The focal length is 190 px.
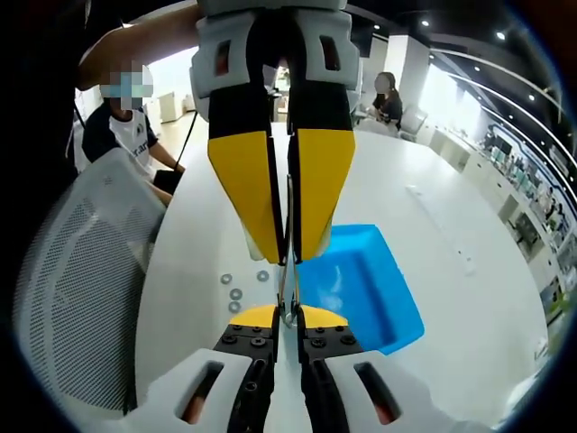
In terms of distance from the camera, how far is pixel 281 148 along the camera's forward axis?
521mm

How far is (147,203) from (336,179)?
0.34 metres

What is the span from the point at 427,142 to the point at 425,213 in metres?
2.85

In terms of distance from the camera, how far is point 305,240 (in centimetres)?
6.6

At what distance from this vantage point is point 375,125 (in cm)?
176.5

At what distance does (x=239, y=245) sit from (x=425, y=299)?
29.9cm

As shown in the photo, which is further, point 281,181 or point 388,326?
point 281,181

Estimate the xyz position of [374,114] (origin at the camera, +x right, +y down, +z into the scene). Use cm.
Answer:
(100.7, -128.0, 188.3)

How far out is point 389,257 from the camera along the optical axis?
8.49 inches

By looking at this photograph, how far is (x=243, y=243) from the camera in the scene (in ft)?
0.90

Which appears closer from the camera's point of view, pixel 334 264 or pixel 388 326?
pixel 388 326

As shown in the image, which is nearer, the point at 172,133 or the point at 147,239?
the point at 147,239

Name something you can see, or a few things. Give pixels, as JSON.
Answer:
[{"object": "mesh chair", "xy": [81, 270]}, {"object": "thin metal tweezers", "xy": [290, 236]}]

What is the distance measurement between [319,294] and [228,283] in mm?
116

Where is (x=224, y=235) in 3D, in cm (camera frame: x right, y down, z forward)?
(-10.1, 2.4, 27.9)

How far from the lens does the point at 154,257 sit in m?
0.23

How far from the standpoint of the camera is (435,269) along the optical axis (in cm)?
26.5

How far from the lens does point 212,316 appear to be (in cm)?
19.0
